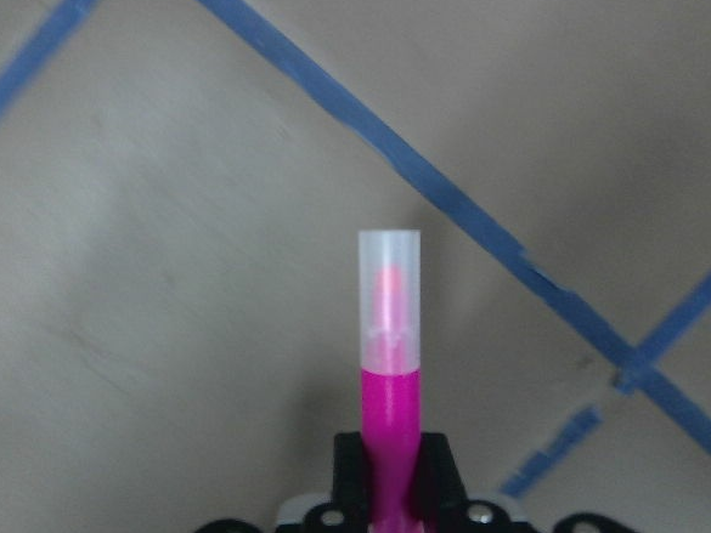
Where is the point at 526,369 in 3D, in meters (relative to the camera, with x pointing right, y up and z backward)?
(0.065, -0.039, -0.215)

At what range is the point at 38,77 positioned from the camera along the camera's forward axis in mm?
192

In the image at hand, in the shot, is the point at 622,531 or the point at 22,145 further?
the point at 22,145

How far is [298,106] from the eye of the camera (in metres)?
0.198

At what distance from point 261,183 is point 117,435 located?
11.0 centimetres

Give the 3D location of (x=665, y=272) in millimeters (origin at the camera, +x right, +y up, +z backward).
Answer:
(116, -2, -212)

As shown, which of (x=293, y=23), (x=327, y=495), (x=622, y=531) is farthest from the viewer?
(x=293, y=23)

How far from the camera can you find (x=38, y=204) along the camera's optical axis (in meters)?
0.198

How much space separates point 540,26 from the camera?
19.8cm

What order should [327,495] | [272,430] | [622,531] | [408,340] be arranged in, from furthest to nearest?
[272,430], [408,340], [327,495], [622,531]

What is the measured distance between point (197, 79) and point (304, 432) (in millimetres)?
135

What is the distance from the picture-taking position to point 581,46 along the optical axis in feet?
0.654

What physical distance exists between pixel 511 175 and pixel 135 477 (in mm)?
181

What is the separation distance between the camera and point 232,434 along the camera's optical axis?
0.214 metres

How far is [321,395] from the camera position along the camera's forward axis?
213 mm

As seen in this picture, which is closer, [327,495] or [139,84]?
[327,495]

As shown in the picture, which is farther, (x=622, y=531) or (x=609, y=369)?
(x=609, y=369)

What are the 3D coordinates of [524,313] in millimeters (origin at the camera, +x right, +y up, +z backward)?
(63, -18, -212)

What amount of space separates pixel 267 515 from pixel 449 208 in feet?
0.450

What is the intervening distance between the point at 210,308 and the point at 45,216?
0.067 metres

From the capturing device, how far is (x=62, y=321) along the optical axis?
20.5cm

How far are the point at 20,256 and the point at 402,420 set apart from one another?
0.492ft

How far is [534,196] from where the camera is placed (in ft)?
0.676
